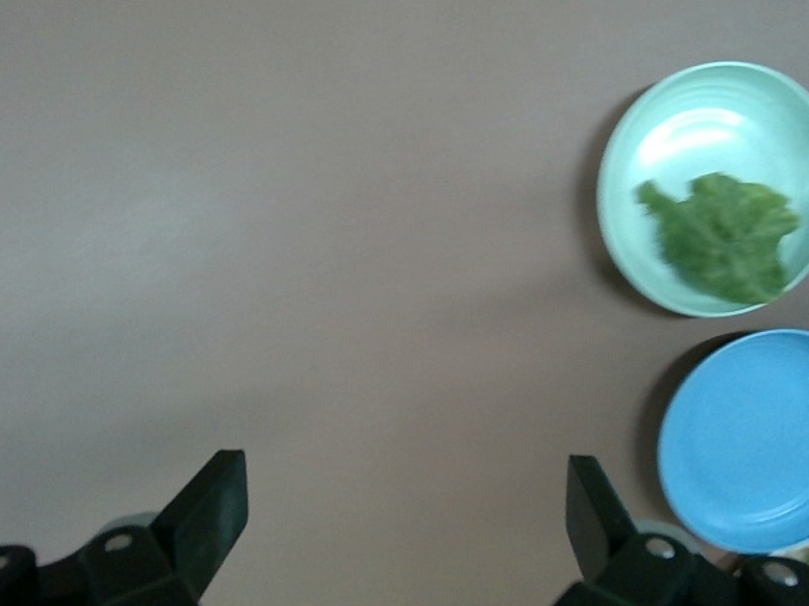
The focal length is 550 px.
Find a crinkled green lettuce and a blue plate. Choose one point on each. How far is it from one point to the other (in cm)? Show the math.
Crinkled green lettuce: at (721, 234), depth ≈ 43.5 cm
Blue plate: at (773, 433), depth ≈ 47.2 cm
Offset across the image ≈ 18.3 cm
Depth offset = 47.2 − 43.5 = 3.7 cm
Total distance = √(offset across the image² + depth offset²) = √(18.3² + 3.7²) = 18.7 cm
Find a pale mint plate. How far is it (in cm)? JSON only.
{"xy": [739, 120], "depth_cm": 44.1}
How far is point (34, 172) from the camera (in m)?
0.40
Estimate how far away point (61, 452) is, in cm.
43.1
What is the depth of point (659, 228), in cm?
43.8
